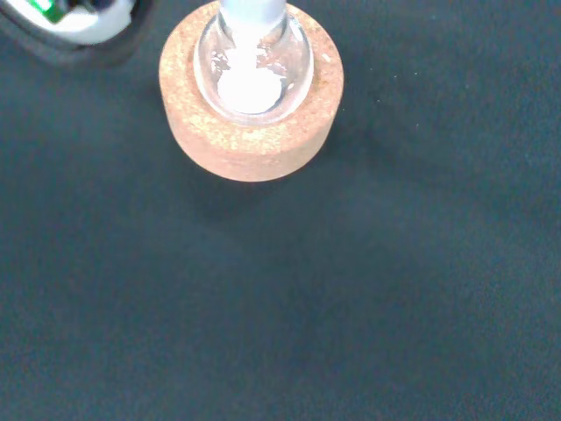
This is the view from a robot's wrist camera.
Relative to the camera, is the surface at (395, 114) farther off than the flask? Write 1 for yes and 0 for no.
1
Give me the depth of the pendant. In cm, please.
Not found
